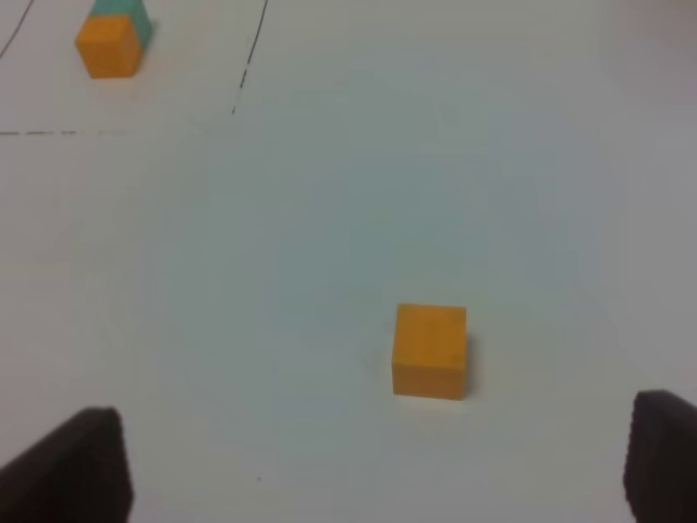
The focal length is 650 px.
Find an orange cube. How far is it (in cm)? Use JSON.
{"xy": [429, 350], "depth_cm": 36.4}
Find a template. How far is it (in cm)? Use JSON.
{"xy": [109, 37], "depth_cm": 57.5}
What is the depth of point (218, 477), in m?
0.363
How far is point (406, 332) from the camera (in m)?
0.372
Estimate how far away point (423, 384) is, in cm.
37.3
